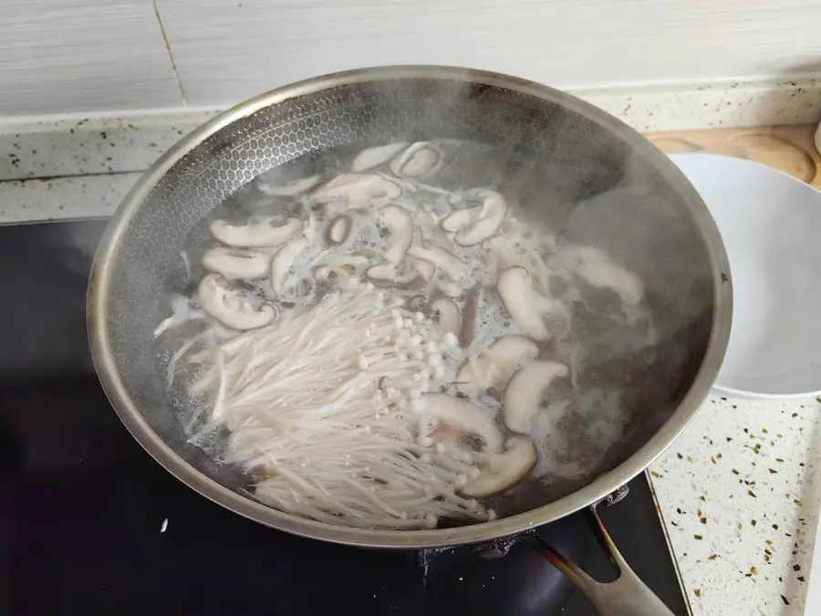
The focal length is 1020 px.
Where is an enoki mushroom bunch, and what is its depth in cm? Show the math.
Location: (343, 413)
Edges: (231, 339), (491, 515)
Size in the image = sqrt((491 - 231)^2 + (515 - 339)^2) = 314 px
Actual size: about 15.7 cm
Distance from the camera = focal length * actual size / size in the image = 1020 * 15.7 / 314 = 51.0 cm
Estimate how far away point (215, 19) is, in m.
0.586
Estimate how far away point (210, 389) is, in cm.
51.6
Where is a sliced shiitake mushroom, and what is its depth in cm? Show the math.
Location: (357, 190)
Edges: (314, 193), (400, 188)
Size in the image = sqrt((400 - 314)^2 + (193 - 188)^2) = 86 px
Actual size: about 5.0 cm
Distance from the camera = focal length * actual size / size in the image = 1020 * 5.0 / 86 = 59.3 cm
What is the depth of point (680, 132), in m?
0.684
